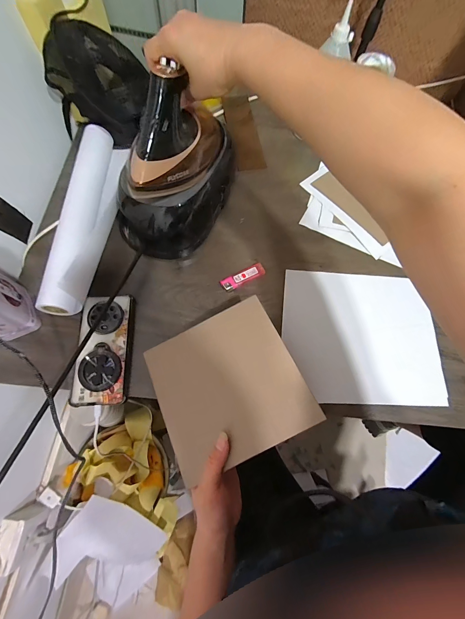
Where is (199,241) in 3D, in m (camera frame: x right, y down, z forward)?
(-0.057, -0.117, 0.462)

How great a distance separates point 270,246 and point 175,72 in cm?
27.1

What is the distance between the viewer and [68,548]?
0.628 m

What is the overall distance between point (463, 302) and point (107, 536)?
0.853 meters

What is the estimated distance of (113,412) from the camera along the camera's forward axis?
752 mm

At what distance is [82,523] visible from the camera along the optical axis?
624 millimetres

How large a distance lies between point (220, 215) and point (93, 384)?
1.139 ft

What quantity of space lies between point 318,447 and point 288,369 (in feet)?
2.776

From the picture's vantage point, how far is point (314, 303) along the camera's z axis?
0.444 m

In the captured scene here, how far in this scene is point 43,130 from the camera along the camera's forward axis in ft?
1.582

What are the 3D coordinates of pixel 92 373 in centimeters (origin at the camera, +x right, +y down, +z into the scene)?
(-20.1, 9.2, 38.8)

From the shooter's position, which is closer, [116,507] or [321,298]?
[321,298]

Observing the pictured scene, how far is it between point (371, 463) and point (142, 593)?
2.888 feet

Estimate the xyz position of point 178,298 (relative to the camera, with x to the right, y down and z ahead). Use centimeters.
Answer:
(-8.9, -1.8, 44.6)

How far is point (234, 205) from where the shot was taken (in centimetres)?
50.5

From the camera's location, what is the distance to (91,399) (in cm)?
38.0

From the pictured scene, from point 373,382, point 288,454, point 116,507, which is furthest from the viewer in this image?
point 288,454

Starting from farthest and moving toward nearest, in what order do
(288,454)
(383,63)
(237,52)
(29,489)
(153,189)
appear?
(288,454)
(29,489)
(383,63)
(153,189)
(237,52)

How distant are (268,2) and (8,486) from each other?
1063 millimetres

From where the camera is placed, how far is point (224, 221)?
1.626 ft

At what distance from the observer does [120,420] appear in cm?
76.1

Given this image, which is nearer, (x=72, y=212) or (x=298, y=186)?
(x=72, y=212)
